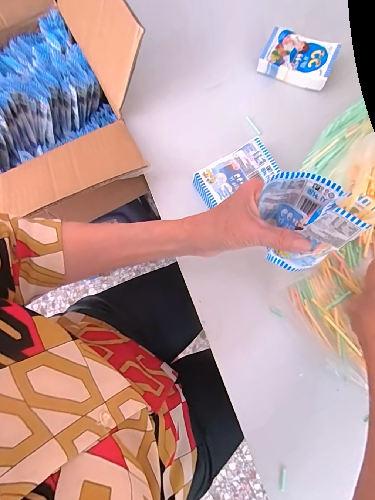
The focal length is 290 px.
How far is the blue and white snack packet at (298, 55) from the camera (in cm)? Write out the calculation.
Endpoints: (264, 47), (331, 69)
Actual size ≈ 10.7 cm
Size in the image = √((331 - 264)² + (69 - 47)²) = 71 px
Depth = focal length × actual size / size in the image = 290 × 10.7 / 71 = 43.7 cm
